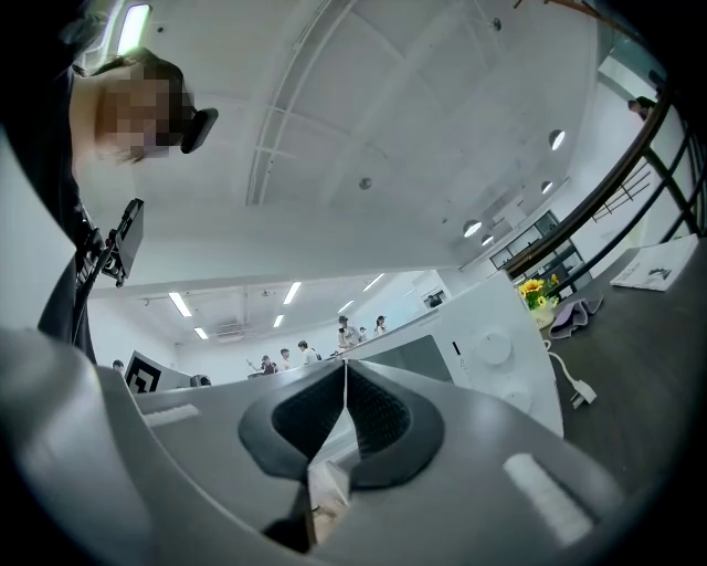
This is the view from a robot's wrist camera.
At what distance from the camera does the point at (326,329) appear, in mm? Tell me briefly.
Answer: Along the camera's viewing axis, the point at (326,329) is 6397 millimeters out.
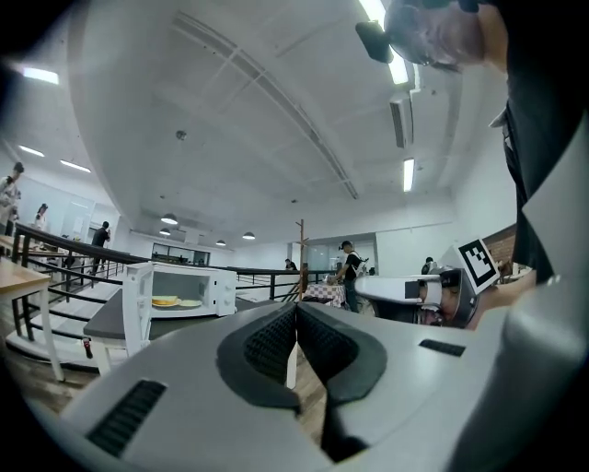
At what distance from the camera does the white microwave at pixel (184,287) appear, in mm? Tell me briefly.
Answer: Along the camera's viewing axis, the white microwave at pixel (184,287) is 709 millimeters out.
